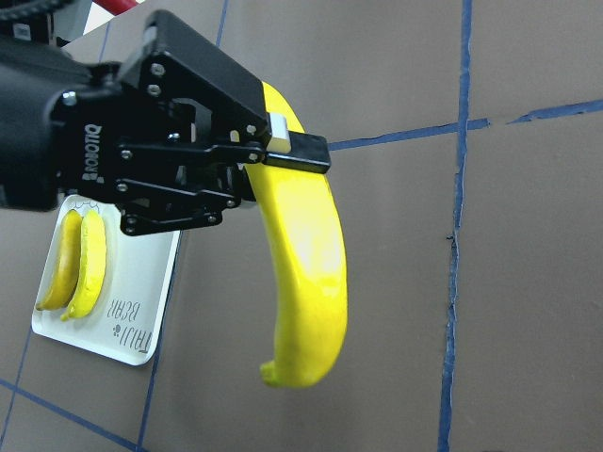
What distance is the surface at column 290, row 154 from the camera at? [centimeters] around 21.6 centimeters
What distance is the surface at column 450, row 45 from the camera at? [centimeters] around 45.5 centimeters
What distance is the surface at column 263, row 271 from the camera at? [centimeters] around 52.9 centimeters
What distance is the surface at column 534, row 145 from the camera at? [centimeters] around 38.1 centimeters
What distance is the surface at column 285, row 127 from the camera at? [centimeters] around 21.3 centimeters
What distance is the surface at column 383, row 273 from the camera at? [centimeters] around 43.4 centimeters
